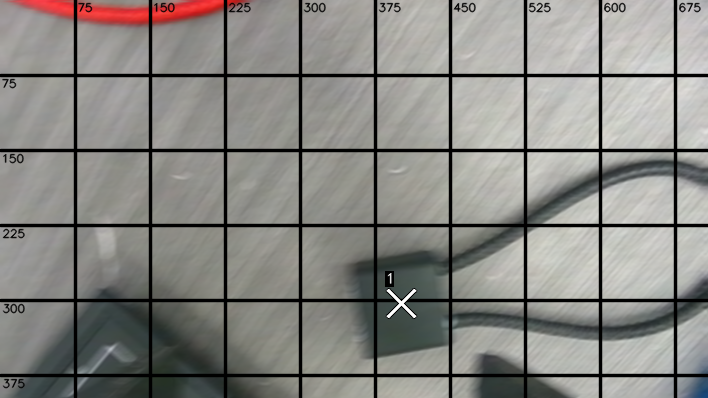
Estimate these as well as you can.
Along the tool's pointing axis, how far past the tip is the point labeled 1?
4.6 centimetres.
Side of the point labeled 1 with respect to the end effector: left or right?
Right.
